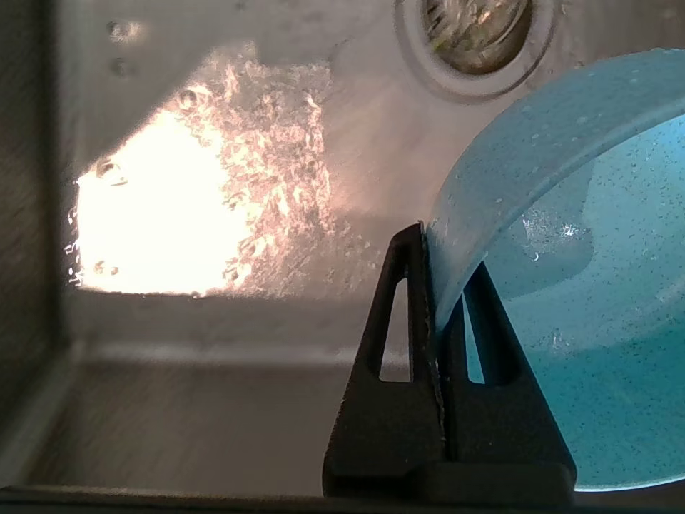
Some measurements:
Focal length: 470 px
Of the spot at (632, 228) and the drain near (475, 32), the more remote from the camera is the drain near (475, 32).
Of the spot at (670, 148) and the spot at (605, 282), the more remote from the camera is the spot at (605, 282).
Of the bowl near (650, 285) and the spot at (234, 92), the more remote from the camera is the spot at (234, 92).
